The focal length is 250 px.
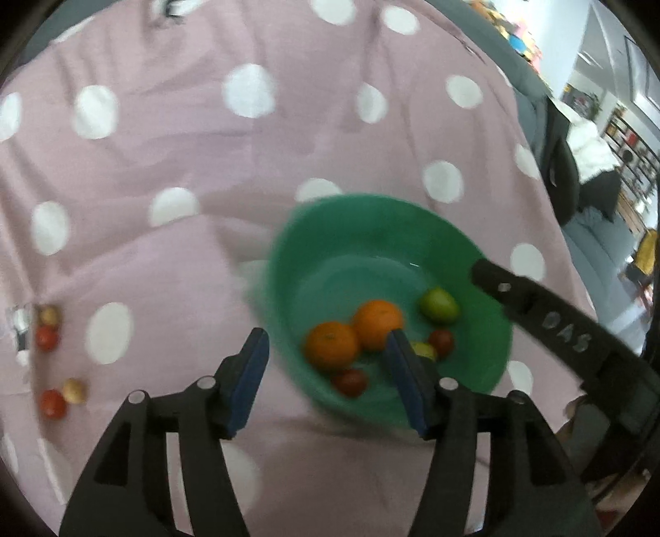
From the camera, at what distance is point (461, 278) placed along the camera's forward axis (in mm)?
236

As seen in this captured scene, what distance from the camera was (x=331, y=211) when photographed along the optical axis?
0.226m

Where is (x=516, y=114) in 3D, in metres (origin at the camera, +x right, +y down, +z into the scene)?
(0.470, -0.395, 0.417)

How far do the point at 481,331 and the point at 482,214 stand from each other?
223 mm

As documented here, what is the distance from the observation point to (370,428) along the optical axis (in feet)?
0.485

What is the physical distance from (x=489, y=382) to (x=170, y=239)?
325 millimetres

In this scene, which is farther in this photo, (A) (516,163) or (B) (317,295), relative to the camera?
(A) (516,163)

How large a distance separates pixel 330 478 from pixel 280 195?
0.328m

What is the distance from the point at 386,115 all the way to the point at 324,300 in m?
0.321

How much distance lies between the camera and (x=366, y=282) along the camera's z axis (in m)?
0.264

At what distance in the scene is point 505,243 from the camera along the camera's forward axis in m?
0.330

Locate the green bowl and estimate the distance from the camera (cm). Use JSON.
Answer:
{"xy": [371, 215], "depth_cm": 24.8}

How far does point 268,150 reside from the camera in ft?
1.010

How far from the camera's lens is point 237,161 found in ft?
0.969

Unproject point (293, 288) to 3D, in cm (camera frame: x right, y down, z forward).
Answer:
(-3.3, 1.6, 22.4)

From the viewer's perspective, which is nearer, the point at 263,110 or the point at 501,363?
the point at 501,363

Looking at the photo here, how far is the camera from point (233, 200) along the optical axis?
0.312m

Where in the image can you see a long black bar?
(548, 326)

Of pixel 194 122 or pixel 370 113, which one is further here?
pixel 370 113
